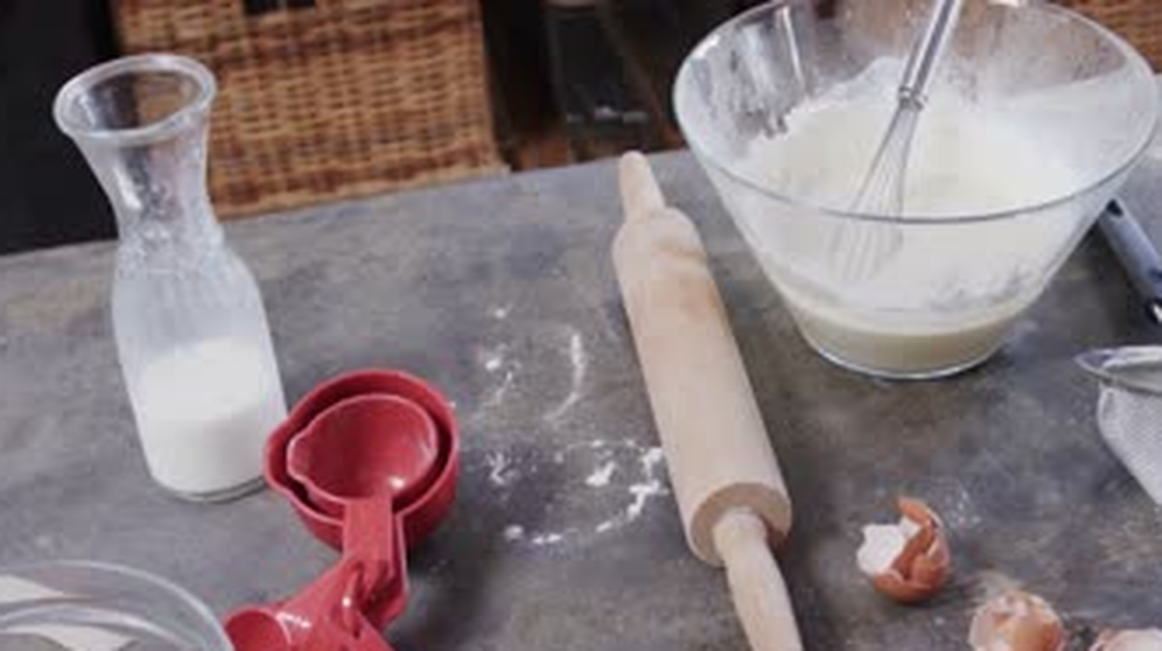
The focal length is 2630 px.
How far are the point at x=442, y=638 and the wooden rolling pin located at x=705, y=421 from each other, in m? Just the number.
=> 0.17
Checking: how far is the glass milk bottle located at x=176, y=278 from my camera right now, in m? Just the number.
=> 1.32
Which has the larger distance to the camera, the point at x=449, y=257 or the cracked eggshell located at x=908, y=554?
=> point at x=449, y=257
